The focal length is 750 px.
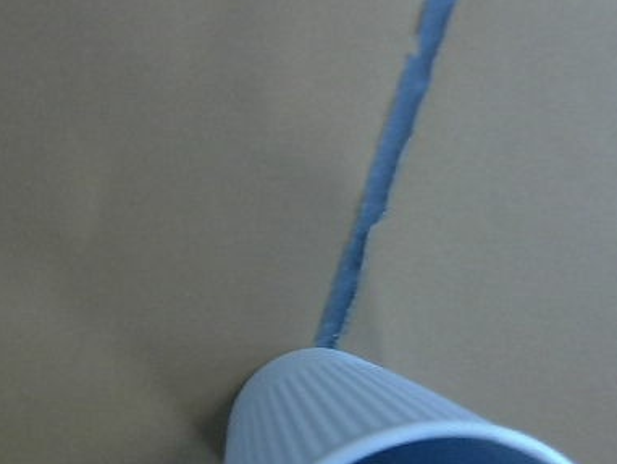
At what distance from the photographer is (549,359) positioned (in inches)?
10.28

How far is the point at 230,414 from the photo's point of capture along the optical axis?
0.24 metres

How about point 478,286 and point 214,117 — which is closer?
point 214,117

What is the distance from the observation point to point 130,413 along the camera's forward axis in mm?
237

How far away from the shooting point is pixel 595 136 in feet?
0.84

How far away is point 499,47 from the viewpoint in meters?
0.24

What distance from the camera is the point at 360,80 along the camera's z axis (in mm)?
238

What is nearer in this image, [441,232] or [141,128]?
[141,128]

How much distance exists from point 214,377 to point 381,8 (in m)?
0.13

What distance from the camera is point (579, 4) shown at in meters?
0.25

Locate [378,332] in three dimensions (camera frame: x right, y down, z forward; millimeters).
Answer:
(23, 33, 249)

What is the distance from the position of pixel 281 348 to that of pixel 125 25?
112 millimetres

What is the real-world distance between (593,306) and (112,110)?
0.17 meters

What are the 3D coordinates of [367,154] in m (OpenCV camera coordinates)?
(0.019, -0.025, 0.242)

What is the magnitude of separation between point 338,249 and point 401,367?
0.148 ft

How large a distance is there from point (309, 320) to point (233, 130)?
66mm

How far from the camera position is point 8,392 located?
0.23 m

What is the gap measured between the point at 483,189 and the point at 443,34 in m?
0.05

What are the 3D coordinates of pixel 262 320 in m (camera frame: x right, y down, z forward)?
(-0.015, 0.029, 0.241)

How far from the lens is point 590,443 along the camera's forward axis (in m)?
0.27
